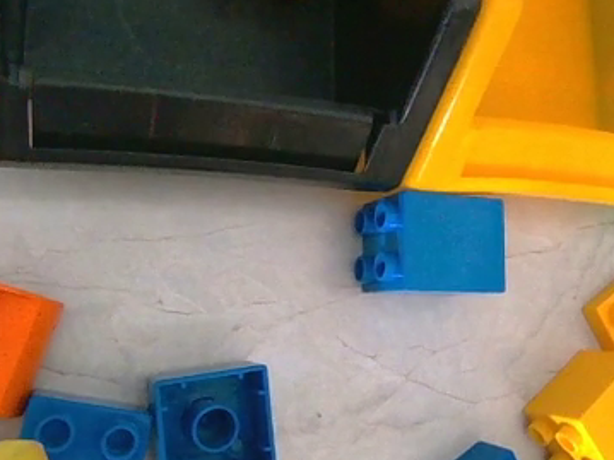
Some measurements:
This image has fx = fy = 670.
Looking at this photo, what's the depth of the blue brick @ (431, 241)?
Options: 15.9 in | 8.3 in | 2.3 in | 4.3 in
8.3 in
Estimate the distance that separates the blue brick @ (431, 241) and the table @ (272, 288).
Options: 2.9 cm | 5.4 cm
5.4 cm
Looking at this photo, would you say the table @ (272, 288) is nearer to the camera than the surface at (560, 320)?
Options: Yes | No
Yes
